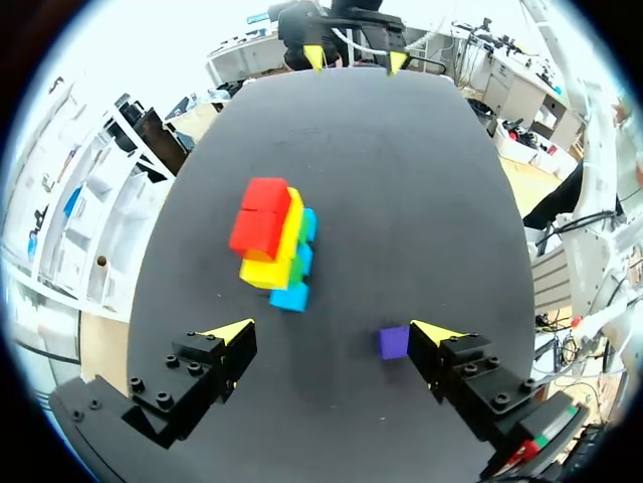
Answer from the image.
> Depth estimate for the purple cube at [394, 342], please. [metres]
The purple cube at [394, 342] appears at a camera distance of 0.184 metres.
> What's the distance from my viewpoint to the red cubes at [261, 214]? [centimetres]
In camera coordinates, the red cubes at [261, 214] has a depth of 15.1 centimetres.
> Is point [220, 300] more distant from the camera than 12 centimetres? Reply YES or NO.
YES.
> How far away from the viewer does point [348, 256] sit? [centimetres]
Looking through the camera, point [348, 256] is about 25.6 centimetres away.
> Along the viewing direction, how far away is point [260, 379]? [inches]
Point [260, 379] is at a depth of 8.1 inches.
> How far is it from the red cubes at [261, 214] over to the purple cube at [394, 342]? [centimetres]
The 3D distance between the red cubes at [261, 214] and the purple cube at [394, 342] comes to 16.6 centimetres.
